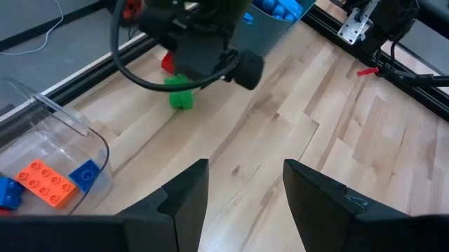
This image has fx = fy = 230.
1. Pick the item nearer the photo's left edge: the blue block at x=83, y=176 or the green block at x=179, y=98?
The blue block.
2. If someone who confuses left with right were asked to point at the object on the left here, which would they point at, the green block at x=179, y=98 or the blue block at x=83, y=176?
The green block.
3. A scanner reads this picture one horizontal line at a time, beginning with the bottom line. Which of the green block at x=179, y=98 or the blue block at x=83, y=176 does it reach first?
The blue block.
